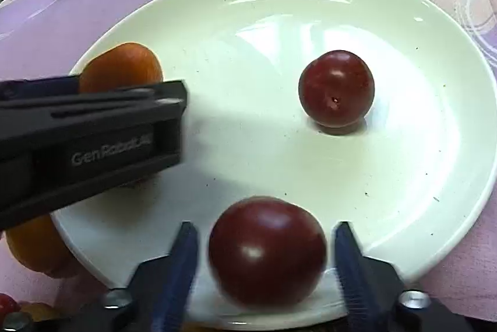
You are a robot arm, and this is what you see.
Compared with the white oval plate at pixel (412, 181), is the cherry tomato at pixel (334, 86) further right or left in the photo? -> left
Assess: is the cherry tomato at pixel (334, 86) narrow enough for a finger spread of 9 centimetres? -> yes
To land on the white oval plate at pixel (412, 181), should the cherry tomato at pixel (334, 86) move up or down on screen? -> down
